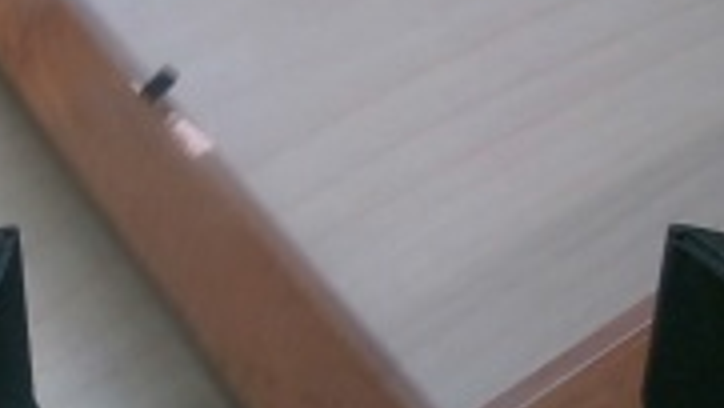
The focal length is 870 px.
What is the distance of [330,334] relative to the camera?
0.395 feet

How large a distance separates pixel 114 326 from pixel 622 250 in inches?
4.27

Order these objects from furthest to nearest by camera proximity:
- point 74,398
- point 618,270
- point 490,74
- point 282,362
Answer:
point 490,74 > point 618,270 > point 74,398 > point 282,362

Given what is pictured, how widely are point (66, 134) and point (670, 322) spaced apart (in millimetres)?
95

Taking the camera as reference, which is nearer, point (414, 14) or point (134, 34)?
point (134, 34)

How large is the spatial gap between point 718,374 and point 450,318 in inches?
3.40

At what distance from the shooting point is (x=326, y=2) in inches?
8.39

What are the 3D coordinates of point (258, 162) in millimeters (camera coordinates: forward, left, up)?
(183, 22, 9)

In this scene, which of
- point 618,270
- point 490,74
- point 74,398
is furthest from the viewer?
point 490,74

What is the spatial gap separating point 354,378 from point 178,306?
2.7cm

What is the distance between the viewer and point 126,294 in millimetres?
159

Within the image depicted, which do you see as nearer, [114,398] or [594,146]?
[114,398]

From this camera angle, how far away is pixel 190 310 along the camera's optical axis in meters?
0.12

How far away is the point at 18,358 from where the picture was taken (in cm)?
8.4

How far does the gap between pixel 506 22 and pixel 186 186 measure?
0.384 ft

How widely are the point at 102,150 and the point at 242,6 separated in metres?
0.08

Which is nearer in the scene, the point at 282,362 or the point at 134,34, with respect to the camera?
the point at 282,362

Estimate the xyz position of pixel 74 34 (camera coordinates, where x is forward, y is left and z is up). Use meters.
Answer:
(0.155, 0.053, 0.031)

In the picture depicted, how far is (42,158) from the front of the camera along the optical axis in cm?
17.0

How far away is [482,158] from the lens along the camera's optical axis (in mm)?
198

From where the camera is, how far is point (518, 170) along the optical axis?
0.654 ft

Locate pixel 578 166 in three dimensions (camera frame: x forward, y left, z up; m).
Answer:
(0.204, -0.048, 0.008)

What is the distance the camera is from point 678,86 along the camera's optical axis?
0.742 feet
